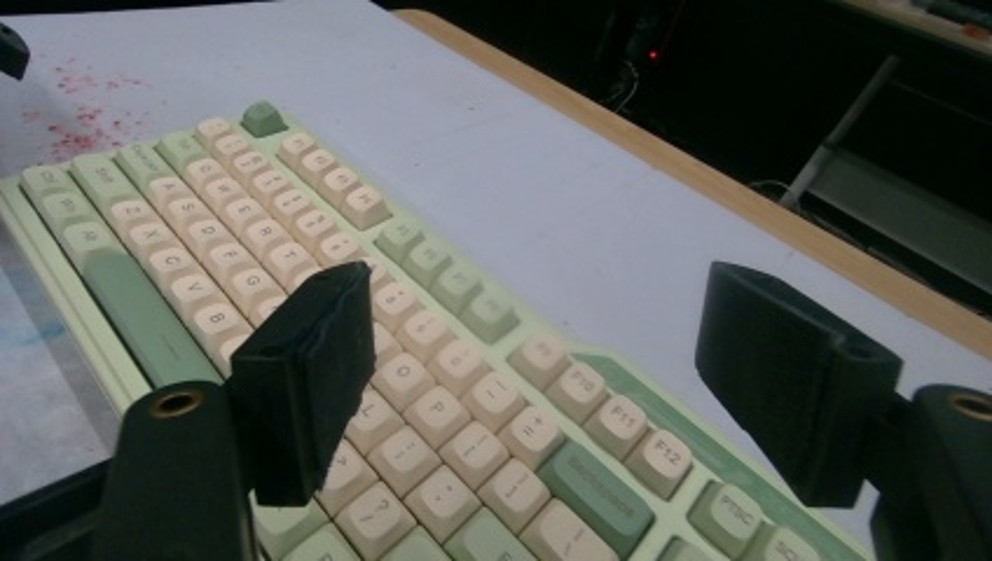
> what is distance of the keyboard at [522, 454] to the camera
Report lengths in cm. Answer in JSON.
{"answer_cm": 17}
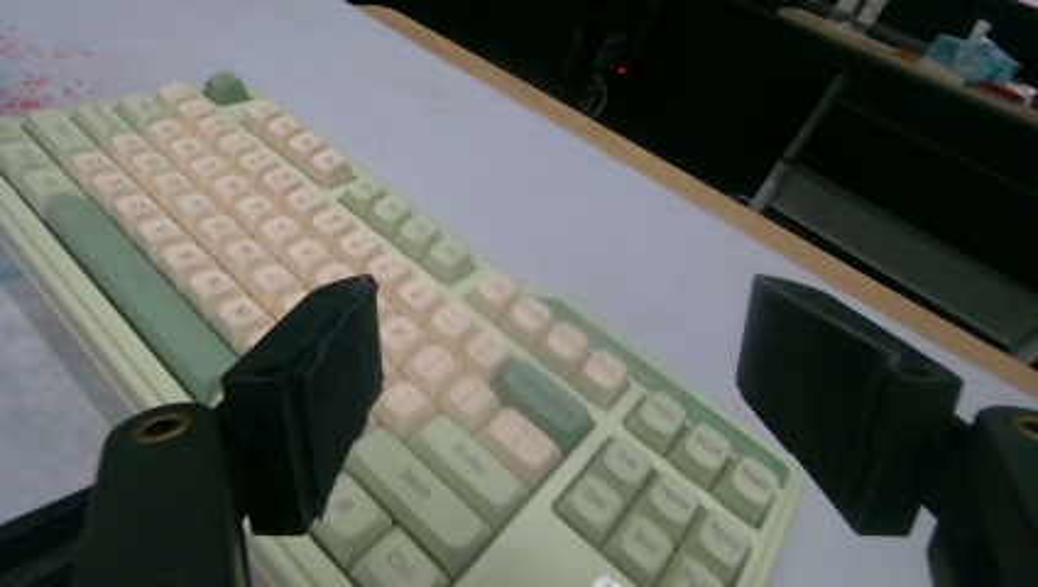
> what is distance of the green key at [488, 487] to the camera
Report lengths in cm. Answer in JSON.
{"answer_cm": 17}
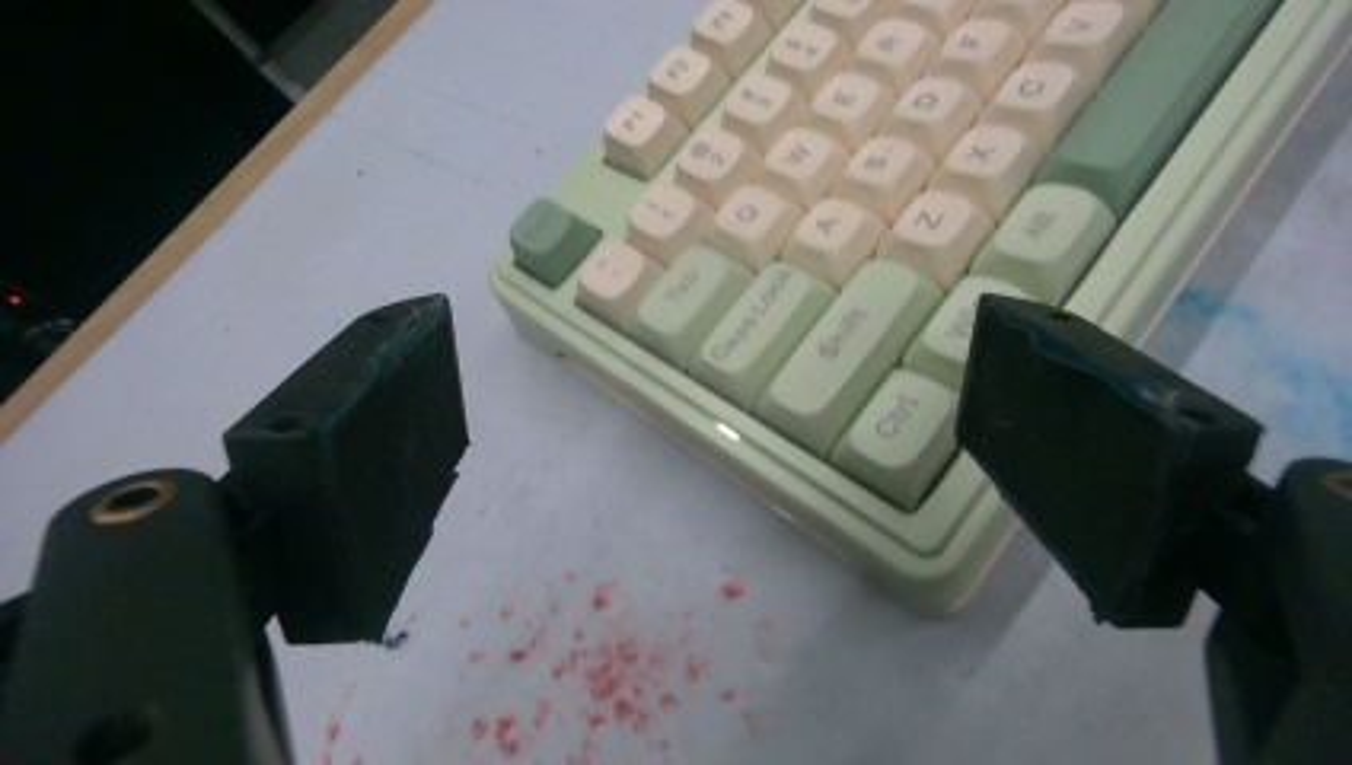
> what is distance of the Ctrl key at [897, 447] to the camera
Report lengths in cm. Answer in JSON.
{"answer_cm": 12}
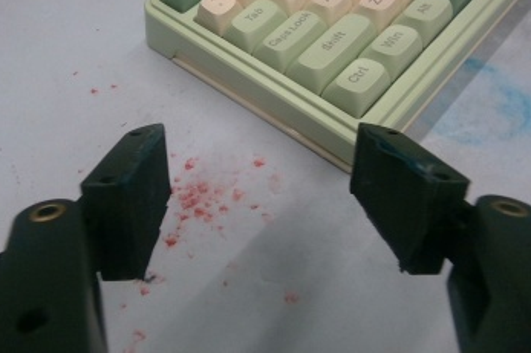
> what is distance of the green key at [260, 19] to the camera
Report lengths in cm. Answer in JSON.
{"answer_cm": 15}
